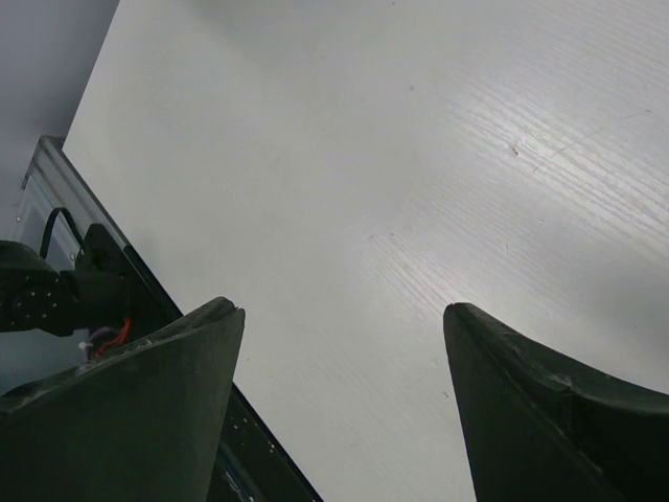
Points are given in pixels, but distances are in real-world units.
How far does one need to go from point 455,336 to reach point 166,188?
1.389 feet

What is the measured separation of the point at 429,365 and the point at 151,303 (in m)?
0.315

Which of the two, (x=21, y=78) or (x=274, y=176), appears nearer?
(x=274, y=176)

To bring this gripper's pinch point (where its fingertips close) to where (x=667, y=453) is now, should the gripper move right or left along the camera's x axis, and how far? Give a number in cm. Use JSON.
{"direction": "right", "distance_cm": 3.4}

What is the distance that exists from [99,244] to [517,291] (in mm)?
473

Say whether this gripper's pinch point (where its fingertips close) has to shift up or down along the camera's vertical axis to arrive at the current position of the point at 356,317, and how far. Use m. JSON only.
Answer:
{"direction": "down", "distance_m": 0.034}

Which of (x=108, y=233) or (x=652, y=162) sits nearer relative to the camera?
(x=652, y=162)

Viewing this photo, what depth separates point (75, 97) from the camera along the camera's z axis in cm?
62.8

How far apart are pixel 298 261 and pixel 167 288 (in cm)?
17.7

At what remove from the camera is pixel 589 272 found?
10.27 inches

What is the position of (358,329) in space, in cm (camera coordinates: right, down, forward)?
(1.9, 6.1, 35.0)

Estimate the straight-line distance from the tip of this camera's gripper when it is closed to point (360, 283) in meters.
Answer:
0.201

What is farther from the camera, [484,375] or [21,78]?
[21,78]

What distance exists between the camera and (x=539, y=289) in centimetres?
27.6

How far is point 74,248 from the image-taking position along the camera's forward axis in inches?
22.89

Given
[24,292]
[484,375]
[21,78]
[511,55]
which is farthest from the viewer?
[21,78]

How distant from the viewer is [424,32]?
323 millimetres

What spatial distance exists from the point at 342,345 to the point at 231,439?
15.8 cm

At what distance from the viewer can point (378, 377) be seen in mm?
339

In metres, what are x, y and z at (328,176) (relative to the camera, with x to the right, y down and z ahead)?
(-0.004, -0.061, 0.368)

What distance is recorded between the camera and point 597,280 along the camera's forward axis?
0.848ft

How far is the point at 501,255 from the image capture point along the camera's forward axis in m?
0.290

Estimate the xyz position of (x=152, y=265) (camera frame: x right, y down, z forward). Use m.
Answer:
(-0.199, 0.015, 0.498)

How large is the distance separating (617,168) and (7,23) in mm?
654

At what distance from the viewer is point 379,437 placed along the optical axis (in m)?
0.337

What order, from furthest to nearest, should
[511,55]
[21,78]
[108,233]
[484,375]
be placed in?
[21,78] → [108,233] → [511,55] → [484,375]

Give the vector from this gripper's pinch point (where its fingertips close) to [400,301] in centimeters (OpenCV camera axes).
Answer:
(4.6, 2.0, 18.0)
